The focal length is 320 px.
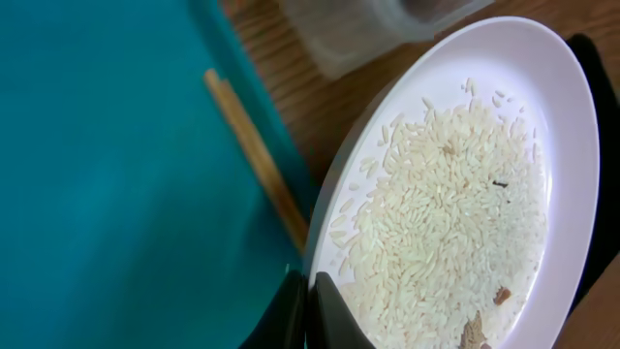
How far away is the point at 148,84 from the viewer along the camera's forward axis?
191mm

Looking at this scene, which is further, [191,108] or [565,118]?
[191,108]

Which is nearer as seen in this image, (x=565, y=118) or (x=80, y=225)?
(x=565, y=118)

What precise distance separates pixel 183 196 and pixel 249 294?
2.98 inches

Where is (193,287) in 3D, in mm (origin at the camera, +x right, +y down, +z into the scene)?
(-70, 70, 192)

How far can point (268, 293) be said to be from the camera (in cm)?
20.8

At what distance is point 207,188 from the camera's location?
0.199m

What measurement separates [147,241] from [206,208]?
0.038 meters

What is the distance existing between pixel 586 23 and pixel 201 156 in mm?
447

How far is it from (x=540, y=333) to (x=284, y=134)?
7.28 inches

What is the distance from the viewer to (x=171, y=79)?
0.196 meters

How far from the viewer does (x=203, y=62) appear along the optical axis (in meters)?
0.203

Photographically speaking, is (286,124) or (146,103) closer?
(146,103)

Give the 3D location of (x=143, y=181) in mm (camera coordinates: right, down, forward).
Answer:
(-97, 5, 187)

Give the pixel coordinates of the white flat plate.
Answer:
(455, 194)

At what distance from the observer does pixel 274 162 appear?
8.37 inches

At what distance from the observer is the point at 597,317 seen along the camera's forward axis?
328 mm

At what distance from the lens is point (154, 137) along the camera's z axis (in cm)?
19.0
